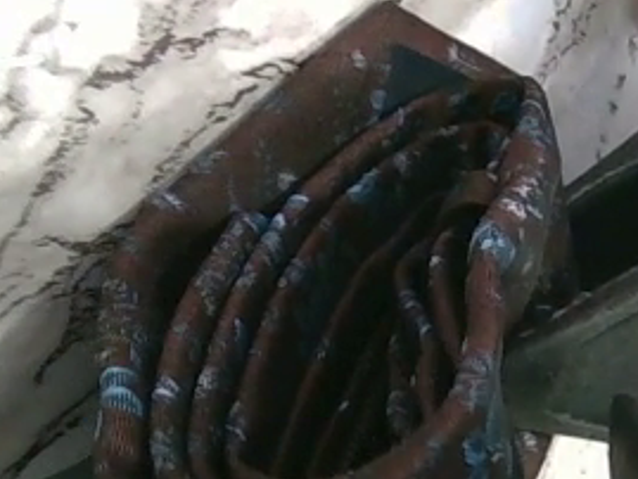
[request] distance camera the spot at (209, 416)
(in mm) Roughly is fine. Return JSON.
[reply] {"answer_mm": 123}
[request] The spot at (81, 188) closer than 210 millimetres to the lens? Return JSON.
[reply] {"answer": true}
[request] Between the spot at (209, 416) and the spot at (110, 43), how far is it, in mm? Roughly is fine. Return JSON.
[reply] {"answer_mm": 54}
